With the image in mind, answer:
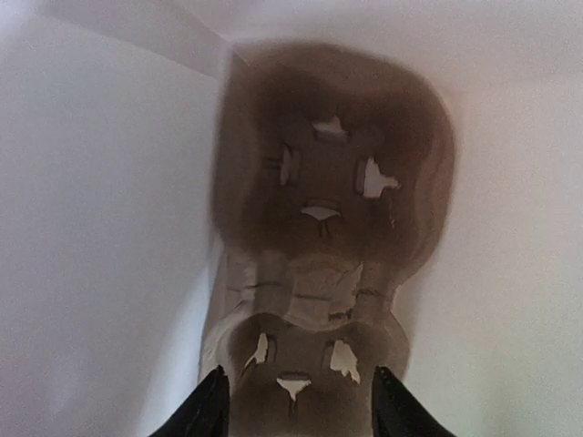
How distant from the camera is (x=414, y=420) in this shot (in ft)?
0.198

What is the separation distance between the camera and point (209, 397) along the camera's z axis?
75 millimetres

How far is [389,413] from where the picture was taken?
0.072 m

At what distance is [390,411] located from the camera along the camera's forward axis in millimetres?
71
